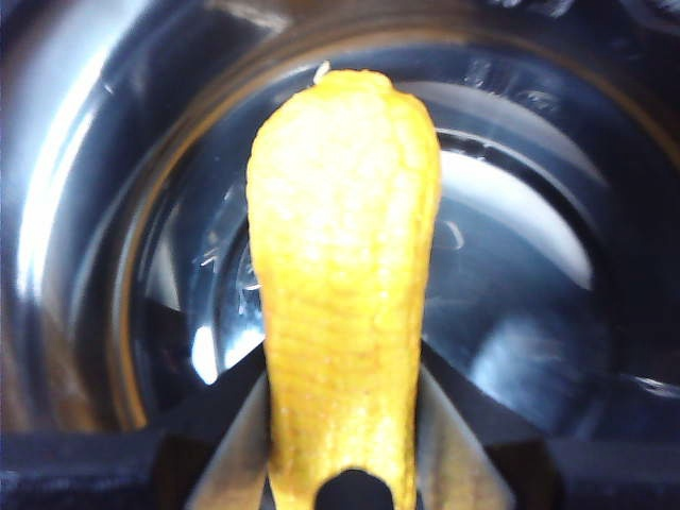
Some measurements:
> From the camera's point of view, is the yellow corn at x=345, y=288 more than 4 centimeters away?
yes
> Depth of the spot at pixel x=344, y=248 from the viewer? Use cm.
8.9 centimeters
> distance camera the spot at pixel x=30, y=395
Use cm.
13.1 centimeters
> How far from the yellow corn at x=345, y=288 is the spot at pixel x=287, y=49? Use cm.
7.5 centimeters
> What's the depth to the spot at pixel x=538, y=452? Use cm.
6.2 centimeters
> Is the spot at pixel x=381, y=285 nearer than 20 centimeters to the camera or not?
yes
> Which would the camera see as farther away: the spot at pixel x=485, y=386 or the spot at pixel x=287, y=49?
the spot at pixel x=485, y=386
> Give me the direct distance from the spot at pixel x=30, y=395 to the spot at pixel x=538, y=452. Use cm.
13.2 centimeters
